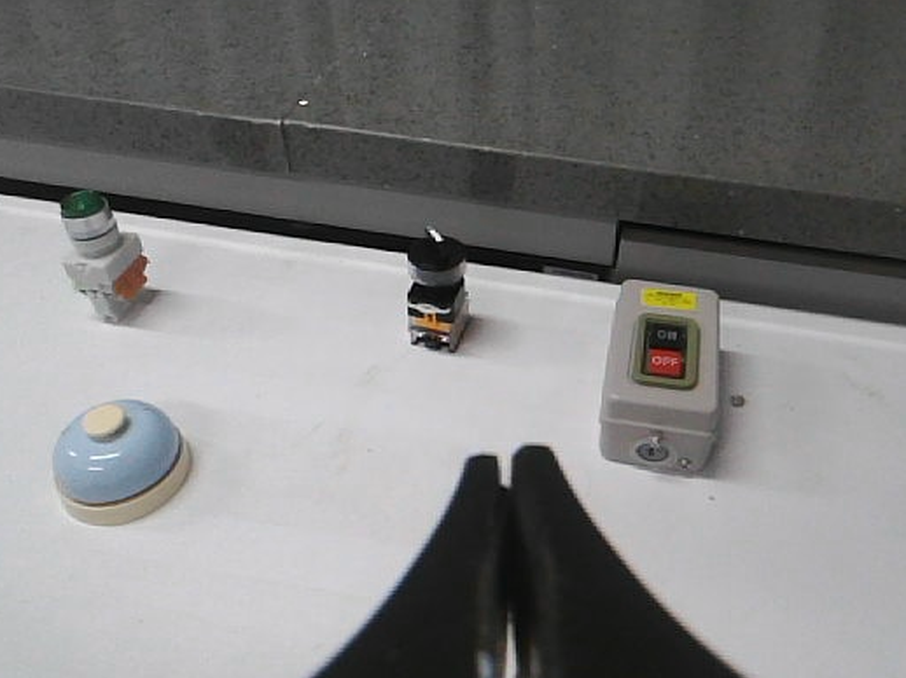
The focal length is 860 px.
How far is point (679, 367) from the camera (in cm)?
44.5
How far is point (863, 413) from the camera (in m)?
0.493
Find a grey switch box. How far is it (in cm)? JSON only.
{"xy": [660, 402], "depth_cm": 42.9}
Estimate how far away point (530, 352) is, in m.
0.526
